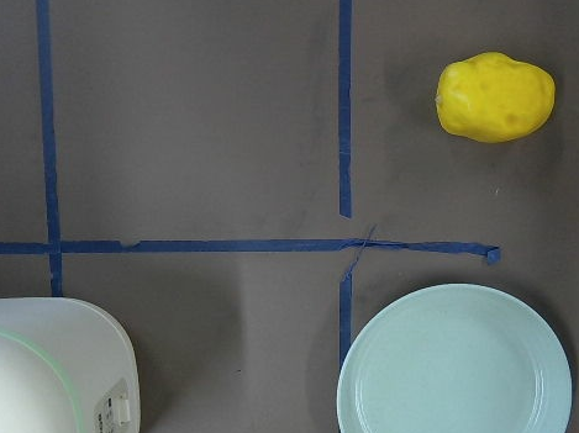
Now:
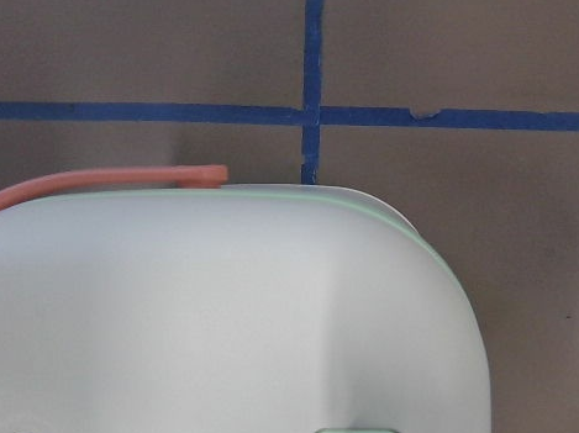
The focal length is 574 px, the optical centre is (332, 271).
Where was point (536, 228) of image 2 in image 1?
[210, 314]
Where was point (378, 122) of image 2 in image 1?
[100, 250]
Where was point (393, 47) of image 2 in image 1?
[104, 203]
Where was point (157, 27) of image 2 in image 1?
out of view
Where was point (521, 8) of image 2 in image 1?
[183, 177]
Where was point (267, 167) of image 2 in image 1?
[27, 281]
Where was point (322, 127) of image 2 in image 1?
[63, 254]
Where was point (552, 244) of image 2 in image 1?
[222, 324]
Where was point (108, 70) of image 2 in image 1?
out of view
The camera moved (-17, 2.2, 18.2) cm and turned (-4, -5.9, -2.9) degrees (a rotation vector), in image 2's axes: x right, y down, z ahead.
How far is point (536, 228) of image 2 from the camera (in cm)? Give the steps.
Match in image 1: (210, 314)
Lens distortion: small
Without the rotation = (210, 314) rotated by (4, 5.9, 2.9) degrees = (270, 269)
Disparity in x = 270 - 536 = -266 px
Pixels from centre = 270 - 332 = -62 px
Depth = (focal length · move right - pixels from centre · move ahead) / disparity = (574 · (-17) - (-62) · 18.2) / (-266) = (-9758 - (-1128.4)) / (-266) = -8629.6 / (-266) = 32.4 cm
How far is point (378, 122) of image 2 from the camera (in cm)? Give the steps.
Match in image 1: (100, 250)
Lens distortion: small
Without the rotation = (100, 250) rotated by (4, 5.9, 2.9) degrees = (167, 201)
Disparity in x = 167 - 378 = -211 px
Pixels from centre = 167 - 332 = -165 px
Depth = (focal length · move right - pixels from centre · move ahead) / disparity = (574 · (-17) - (-165) · 18.2) / (-211) = (-9758 - (-3003)) / (-211) = -6755 / (-211) = 32.0 cm
